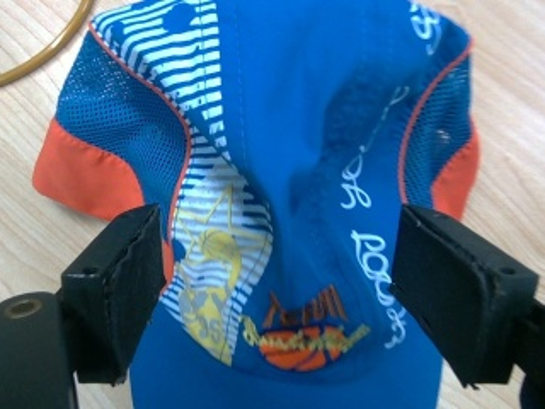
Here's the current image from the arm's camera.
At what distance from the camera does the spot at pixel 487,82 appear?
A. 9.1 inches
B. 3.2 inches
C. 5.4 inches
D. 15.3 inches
A

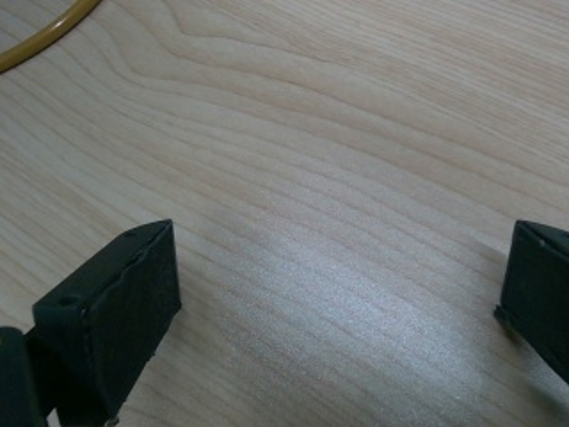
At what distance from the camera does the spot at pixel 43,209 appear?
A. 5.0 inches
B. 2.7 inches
A

